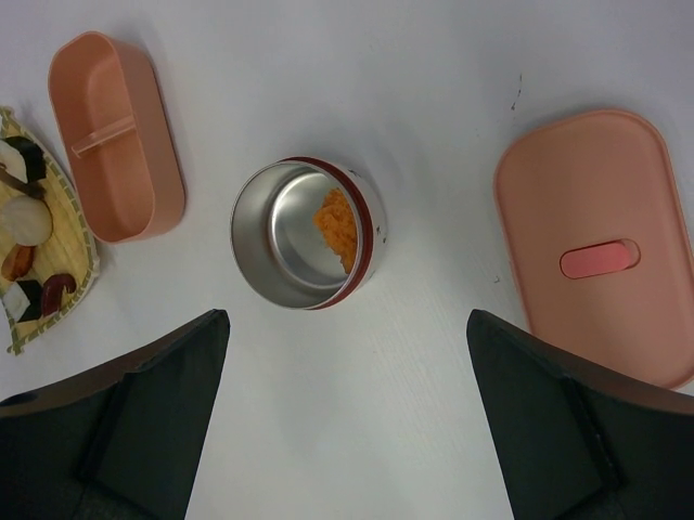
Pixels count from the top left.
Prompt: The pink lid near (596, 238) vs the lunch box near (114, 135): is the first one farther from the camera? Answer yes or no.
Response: no

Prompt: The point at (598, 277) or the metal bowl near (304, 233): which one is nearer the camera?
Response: the point at (598, 277)

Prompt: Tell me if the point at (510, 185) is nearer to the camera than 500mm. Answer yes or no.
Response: yes

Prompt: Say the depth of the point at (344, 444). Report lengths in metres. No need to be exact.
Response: around 0.39m

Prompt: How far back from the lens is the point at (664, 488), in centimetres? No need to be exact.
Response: around 6cm

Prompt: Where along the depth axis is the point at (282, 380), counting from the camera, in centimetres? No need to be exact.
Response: around 40cm

